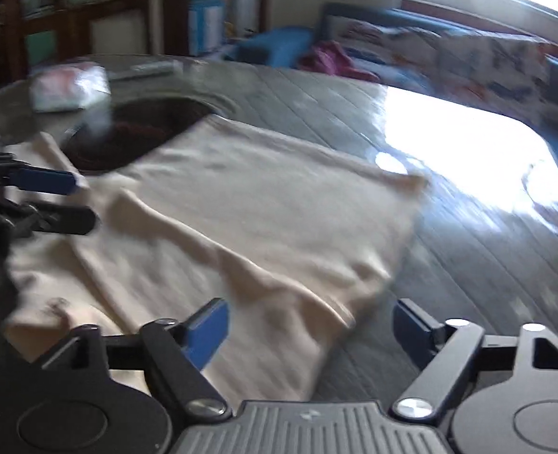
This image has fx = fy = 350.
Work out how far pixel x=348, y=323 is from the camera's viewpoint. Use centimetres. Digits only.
20.5
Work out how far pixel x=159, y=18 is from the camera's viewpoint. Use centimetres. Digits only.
217.3
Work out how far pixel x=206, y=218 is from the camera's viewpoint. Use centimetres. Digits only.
29.5
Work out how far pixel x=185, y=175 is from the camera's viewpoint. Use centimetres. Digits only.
34.5
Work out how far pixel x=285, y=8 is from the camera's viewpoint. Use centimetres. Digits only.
183.8
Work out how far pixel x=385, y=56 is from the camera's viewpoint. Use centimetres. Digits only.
157.3
